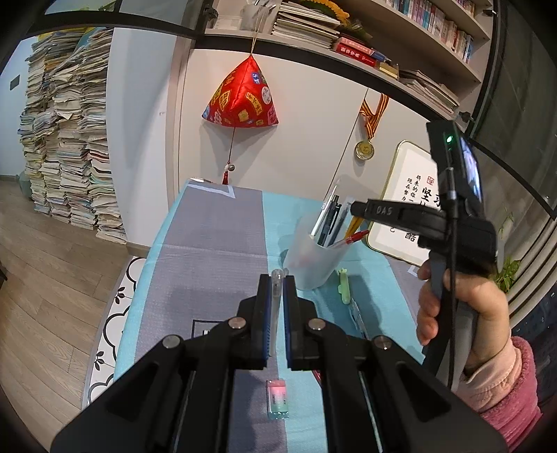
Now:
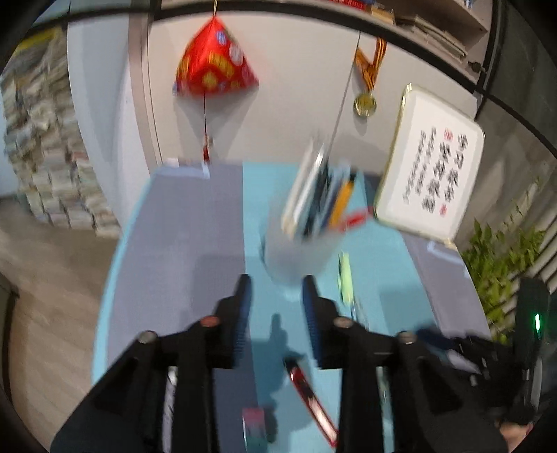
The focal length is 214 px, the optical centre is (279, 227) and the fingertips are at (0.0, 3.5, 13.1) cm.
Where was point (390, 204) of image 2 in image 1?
[379, 234]
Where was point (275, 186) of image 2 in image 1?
[288, 211]
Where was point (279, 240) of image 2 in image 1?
[304, 245]
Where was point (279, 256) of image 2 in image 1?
[300, 259]
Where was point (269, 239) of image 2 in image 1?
[291, 247]
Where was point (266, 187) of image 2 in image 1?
[281, 211]
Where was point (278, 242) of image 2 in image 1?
[302, 247]
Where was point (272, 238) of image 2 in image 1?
[296, 245]
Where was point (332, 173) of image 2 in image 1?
[340, 203]
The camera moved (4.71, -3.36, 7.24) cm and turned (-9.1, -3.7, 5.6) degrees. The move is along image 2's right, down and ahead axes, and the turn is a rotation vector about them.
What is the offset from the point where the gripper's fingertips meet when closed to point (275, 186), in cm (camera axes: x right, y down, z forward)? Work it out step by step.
In image 1: (288, 211)
Lens distortion: small
With the camera's turn undone = (288, 211) rotated by (9.1, 3.7, -5.6) degrees = (299, 174)
Parallax in x = 299 - 275 = 24 px
Pixels from centre = 299 - 279 = 20 px
Depth = (focal length · move right - pixels from centre · move ahead) / parallax = (214 · 4.71 - 20 · 7.24) / 24 = (1007.94 - 144.8) / 24 = 863.14 / 24 = 36.0 cm
Right of the camera = (x - centre x) · depth / focal length = (275 - 279) · 36.0 / 214 = -0.7 cm
Down from the camera = (y - centre y) · depth / focal length = (186 - 227) · 36.0 / 214 = -6.9 cm
From the fingertips = (right, down, depth) - fingertips = (-0.7, -6.9, 36.0) - (0.0, 3.5, 13.1) = (-0.7, -10.4, 22.9) cm
Between the fingers? no
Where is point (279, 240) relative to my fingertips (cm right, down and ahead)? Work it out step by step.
In image 1: (304, 245)
Lens distortion: small
With the camera's turn undone = (304, 245) rotated by (9.1, 3.7, -5.6) degrees = (318, 208)
Parallax in x = 318 - 279 = 39 px
Pixels from centre = 318 - 279 = 39 px
Depth = (focal length · move right - pixels from centre · move ahead) / parallax = (214 · 4.71 - 39 · 7.24) / 39 = (1007.94 - 282.36) / 39 = 725.58 / 39 = 18.6 cm
Right of the camera = (x - centre x) · depth / focal length = (279 - 279) · 18.6 / 214 = 0.0 cm
Down from the camera = (y - centre y) · depth / focal length = (240 - 227) · 18.6 / 214 = 1.1 cm
From the fingertips = (right, down, depth) - fingertips = (0.0, 1.1, 18.6) - (0.0, 3.5, 13.1) = (0.0, -2.4, 5.5) cm
Between the fingers? no
